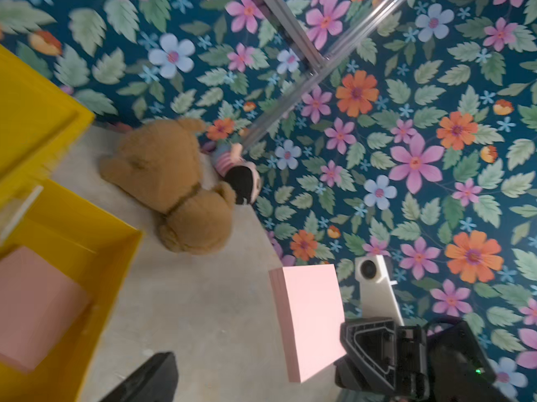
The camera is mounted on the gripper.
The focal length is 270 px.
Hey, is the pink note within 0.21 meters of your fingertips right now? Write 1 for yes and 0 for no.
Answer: 1
